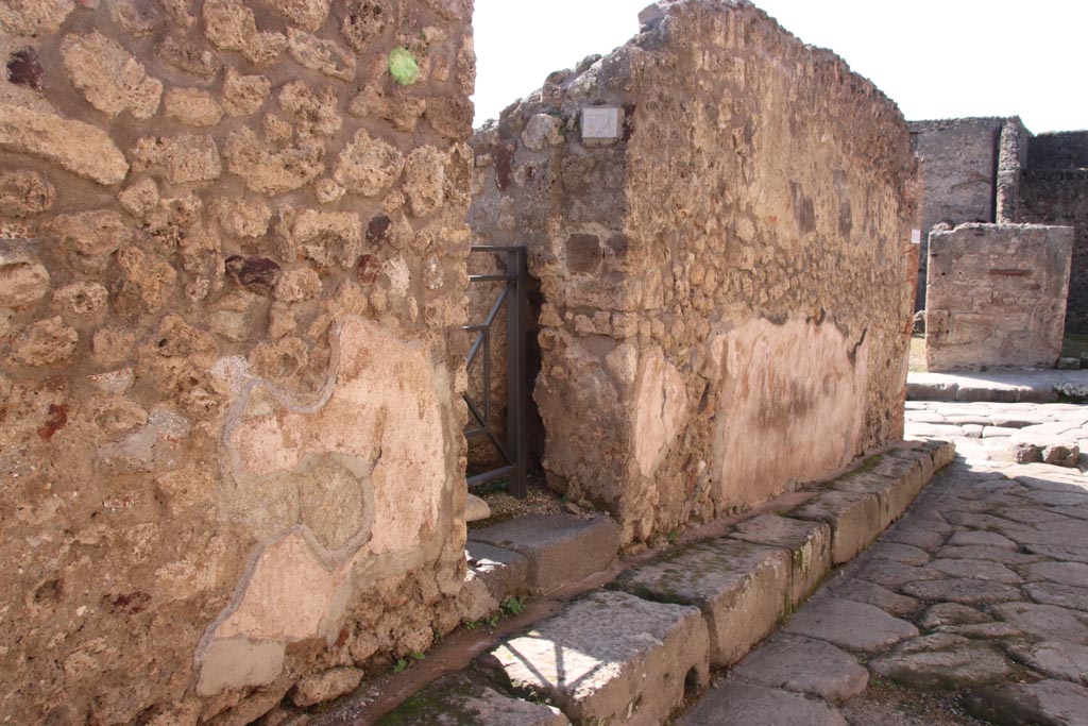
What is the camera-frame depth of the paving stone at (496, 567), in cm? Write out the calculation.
Edge pixels: (469, 540), (518, 596)
True span parallel to the image plane ~ 22.8 cm
Apparent span = sqrt((518 - 469)**2 + (596 - 540)**2) = 74 px
Focal length ~ 880 px
Depth = focal length * true span / apparent span = 880 * 22.8 / 74 = 271.1 cm
